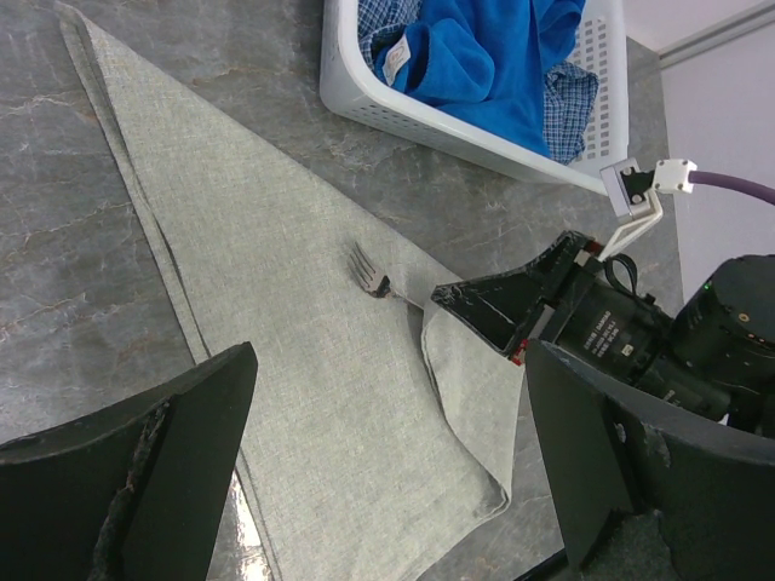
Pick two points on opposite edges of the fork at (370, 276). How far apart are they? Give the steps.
Real size ≈ 4.9 cm
Endpoints: (350, 255), (388, 295)
Apparent size = √((388 − 350)² + (295 − 255)²) = 55 px
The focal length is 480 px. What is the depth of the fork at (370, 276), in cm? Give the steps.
Distance = focal length × real size / apparent size = 480 × 4.9 / 55 = 42.8 cm
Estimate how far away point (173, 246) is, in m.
0.319
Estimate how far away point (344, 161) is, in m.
0.409
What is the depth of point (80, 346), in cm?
28.5
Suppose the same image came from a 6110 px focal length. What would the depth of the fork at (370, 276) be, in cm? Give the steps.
Distance = focal length × real size / apparent size = 6110 × 4.9 / 55 = 544.3 cm
